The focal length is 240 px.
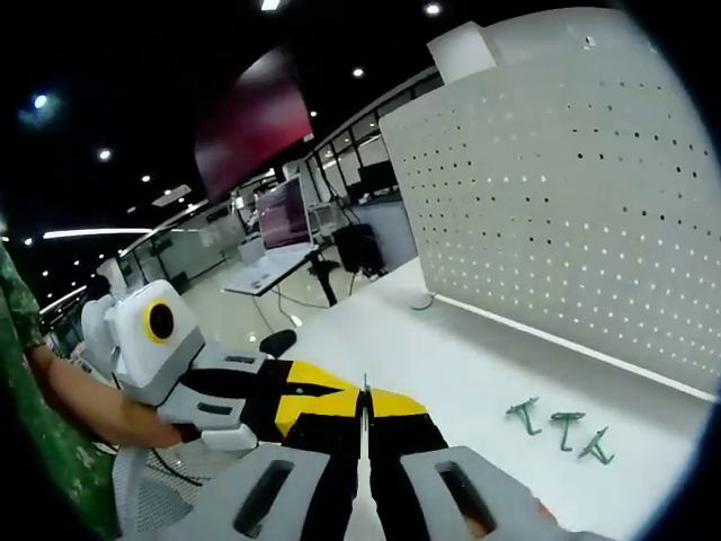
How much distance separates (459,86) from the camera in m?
0.209

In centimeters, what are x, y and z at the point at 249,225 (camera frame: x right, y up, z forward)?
(-254.0, 115.2, 472.3)

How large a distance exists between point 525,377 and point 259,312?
320.3 cm

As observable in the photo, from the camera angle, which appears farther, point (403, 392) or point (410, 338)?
point (410, 338)

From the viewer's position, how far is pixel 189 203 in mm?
4591

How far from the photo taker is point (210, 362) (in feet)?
0.455

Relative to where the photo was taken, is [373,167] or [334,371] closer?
[334,371]

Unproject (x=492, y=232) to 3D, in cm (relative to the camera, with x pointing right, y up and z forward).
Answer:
(18.0, 6.4, 29.6)

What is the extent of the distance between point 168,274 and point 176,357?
671.1cm

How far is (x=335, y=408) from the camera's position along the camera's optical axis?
0.272 feet

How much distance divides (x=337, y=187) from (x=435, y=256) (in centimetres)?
572.4

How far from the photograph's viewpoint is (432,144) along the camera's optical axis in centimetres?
30.3

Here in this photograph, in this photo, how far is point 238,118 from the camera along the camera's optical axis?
0.548m

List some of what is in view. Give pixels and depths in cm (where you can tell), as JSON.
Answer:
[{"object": "table", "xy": [473, 362], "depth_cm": 30.1}, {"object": "plate", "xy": [563, 182]}]

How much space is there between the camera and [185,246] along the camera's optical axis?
478.5 cm

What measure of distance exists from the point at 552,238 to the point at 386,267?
98.23 inches

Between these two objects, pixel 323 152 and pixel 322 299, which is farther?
pixel 323 152

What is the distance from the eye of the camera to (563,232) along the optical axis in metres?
0.200
